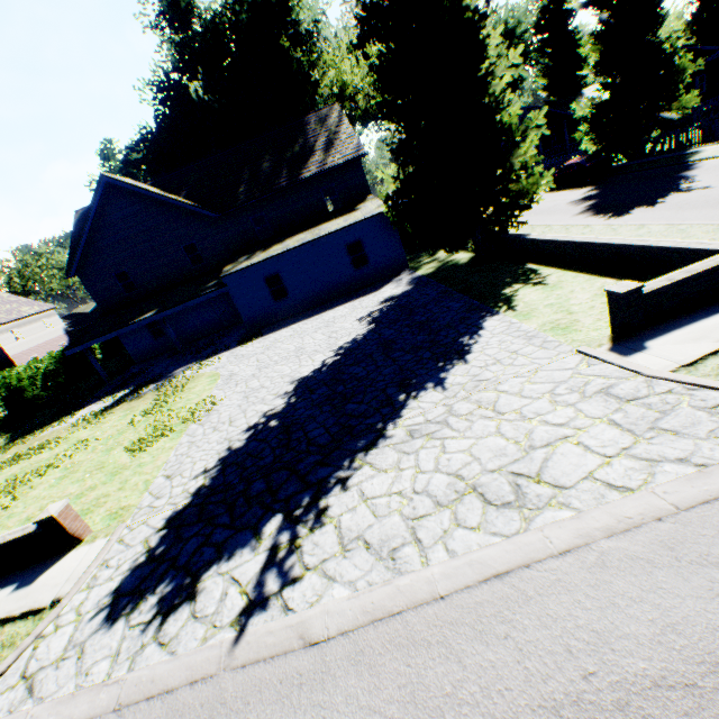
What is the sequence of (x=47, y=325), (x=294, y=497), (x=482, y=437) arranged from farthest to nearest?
(x=47, y=325)
(x=294, y=497)
(x=482, y=437)

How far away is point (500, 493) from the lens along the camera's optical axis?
480 cm

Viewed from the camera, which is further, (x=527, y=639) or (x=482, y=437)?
(x=482, y=437)

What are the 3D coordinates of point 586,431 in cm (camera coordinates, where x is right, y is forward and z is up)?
(329, 520, -105)

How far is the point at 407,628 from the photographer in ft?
12.4

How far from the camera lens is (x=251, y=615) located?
4547 mm

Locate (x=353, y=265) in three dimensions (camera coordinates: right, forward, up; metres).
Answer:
(-0.36, 20.75, 5.41)

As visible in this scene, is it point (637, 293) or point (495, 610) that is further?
point (637, 293)

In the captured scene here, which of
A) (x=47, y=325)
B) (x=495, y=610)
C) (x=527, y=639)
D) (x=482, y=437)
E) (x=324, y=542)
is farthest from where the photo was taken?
(x=47, y=325)

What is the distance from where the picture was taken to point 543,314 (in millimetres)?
9258

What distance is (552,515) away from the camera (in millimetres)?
4289

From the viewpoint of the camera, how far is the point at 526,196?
1412cm

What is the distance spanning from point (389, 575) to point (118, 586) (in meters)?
4.67

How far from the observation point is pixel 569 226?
51.9 feet

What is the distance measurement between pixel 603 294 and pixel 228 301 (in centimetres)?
2276

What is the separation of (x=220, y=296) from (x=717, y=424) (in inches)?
1017

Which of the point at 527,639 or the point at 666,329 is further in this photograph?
the point at 666,329

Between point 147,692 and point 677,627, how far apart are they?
5.48m

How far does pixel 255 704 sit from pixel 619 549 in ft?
13.2

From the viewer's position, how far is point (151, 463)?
32.2ft

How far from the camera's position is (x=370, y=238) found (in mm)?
20297

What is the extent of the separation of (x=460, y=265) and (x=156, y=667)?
55.0 feet

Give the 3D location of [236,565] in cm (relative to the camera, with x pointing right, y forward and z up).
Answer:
(-182, 533, -306)
